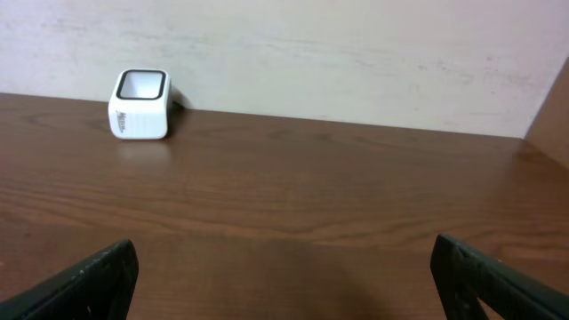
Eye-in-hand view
(1) what is distance of point (476, 256) to the camera
[inches] Just the number.
Solution: 3.1
(2) What's the range from the camera to point (78, 292)? [inches] Just the number.
Solution: 2.6
(3) What's the 3D distance point (444, 241) to point (546, 264)? [inches] Just the number.
Solution: 13.5
(4) distance from camera to point (356, 63)? [inches] Just the number.
Solution: 22.0
(5) Which has the lower depth value, point (546, 264) or point (48, 50)?
Solution: point (546, 264)
(6) Estimate the camera's range to point (444, 241). [inches] Just the number.
Solution: 3.6
(7) In this picture, how far from the camera is point (303, 125)? [inches] Just the number.
Solution: 22.8
(8) Distance of point (78, 292) relative to point (48, 50)? [inches] Just the number.
Solution: 26.7
